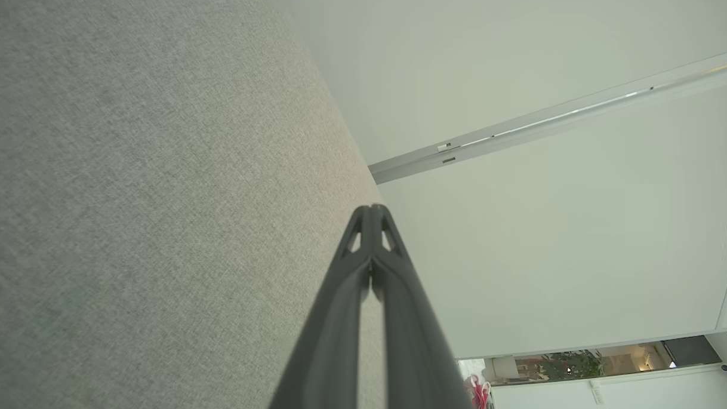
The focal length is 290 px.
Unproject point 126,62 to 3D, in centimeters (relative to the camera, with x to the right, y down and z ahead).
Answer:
(-13.4, -8.0, 15.6)

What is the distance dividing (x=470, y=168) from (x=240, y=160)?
694mm

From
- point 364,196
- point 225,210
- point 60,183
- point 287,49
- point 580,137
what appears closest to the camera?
point 60,183

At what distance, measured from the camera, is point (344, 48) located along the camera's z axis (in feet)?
2.206

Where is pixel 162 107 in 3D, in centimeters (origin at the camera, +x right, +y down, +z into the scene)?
(-12.2, -5.9, 17.0)

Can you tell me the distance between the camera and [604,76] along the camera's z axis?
59.2cm

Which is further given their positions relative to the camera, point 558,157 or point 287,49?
point 558,157

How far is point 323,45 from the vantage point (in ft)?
2.209

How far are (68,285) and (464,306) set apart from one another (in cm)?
117.0

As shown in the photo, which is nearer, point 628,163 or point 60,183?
point 60,183

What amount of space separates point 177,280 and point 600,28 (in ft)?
2.573

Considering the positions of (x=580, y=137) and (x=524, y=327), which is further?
(x=524, y=327)

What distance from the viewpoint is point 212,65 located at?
8.41 inches

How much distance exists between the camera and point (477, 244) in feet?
3.073

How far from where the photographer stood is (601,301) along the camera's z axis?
927mm

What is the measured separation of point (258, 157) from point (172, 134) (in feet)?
0.235

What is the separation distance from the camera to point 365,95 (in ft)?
2.395

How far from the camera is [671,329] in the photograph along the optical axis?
98.2 cm

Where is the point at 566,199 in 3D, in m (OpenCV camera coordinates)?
(0.536, -0.014, 0.767)

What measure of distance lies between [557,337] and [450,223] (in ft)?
2.061

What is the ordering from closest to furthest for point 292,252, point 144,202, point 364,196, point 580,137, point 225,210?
point 144,202 → point 225,210 → point 292,252 → point 364,196 → point 580,137

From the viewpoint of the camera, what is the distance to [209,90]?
20.6 centimetres

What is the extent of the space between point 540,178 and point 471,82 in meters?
0.313
